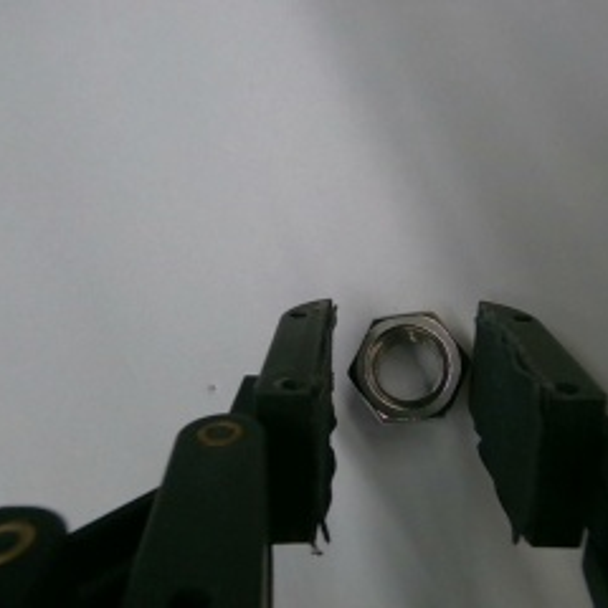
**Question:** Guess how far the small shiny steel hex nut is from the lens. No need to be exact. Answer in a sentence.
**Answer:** In this image, the depth of the small shiny steel hex nut is roughly 115 millimetres.

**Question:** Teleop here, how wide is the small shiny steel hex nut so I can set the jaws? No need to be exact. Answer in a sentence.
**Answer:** Edge to edge, the small shiny steel hex nut spans 22 millimetres.

